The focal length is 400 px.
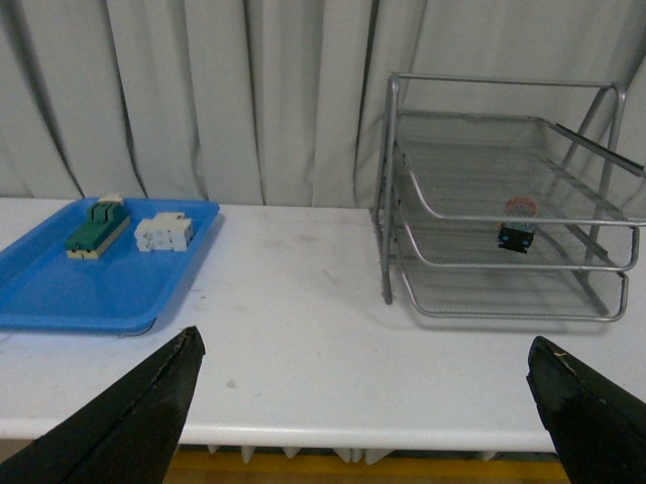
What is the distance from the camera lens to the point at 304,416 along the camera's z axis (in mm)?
381

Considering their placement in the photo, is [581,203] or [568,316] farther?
[581,203]

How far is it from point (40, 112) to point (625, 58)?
3.083ft

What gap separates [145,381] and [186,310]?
45.7 centimetres

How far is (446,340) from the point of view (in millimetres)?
475

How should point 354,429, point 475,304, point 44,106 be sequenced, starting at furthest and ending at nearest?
point 44,106 → point 475,304 → point 354,429

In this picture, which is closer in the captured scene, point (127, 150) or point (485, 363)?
point (485, 363)

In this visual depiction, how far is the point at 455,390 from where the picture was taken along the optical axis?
1.350ft

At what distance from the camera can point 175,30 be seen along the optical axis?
593mm

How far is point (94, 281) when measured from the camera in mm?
556

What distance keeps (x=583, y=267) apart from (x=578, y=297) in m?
0.136

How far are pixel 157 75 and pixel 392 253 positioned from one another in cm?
46.0

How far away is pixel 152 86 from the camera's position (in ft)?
2.112

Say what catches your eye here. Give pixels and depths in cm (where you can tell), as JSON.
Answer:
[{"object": "button", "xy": [518, 224]}, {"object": "white block", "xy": [165, 232], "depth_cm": 60.9}, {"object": "flat blue tray", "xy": [61, 292]}, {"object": "green-topped beige block", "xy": [98, 228], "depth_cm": 62.0}]

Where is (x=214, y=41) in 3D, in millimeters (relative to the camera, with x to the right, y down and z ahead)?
(-161, -308, 597)

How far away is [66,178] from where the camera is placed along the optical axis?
0.744 meters

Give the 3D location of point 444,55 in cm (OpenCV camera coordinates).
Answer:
(18.5, -29.1, 60.6)

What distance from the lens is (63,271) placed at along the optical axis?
57.5 cm
